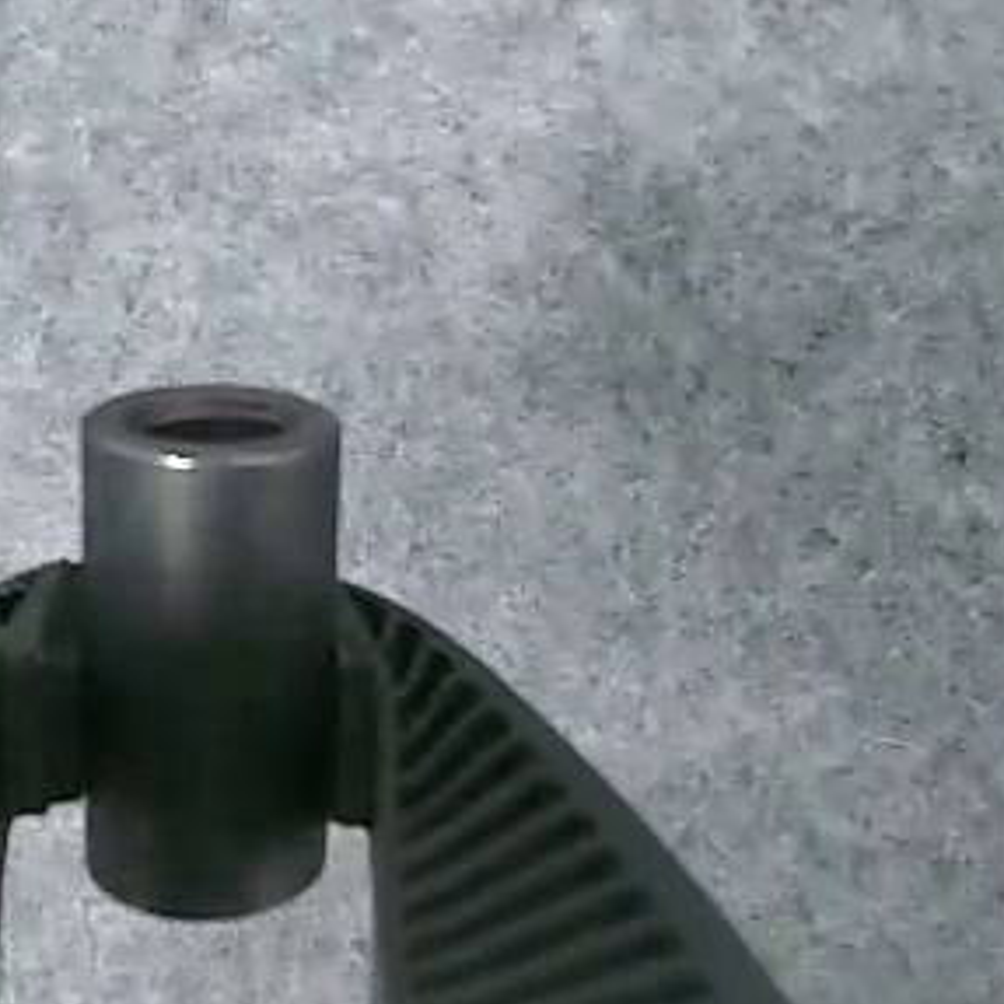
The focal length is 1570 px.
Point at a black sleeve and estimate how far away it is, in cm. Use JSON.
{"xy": [204, 624], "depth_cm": 11.5}
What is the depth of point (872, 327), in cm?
20.8
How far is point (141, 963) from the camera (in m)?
0.209
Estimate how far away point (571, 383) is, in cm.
21.3
